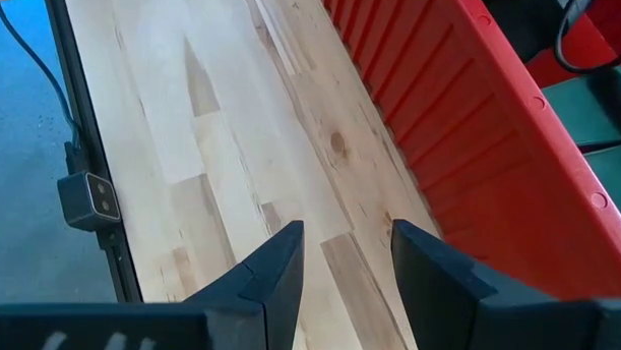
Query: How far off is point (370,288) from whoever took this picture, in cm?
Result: 36.6 centimeters.
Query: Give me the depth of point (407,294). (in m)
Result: 0.090 meters.
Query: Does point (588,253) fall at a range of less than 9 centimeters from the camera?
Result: No.
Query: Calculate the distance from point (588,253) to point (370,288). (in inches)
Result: 8.5 inches.
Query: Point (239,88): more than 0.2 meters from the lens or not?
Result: Yes.
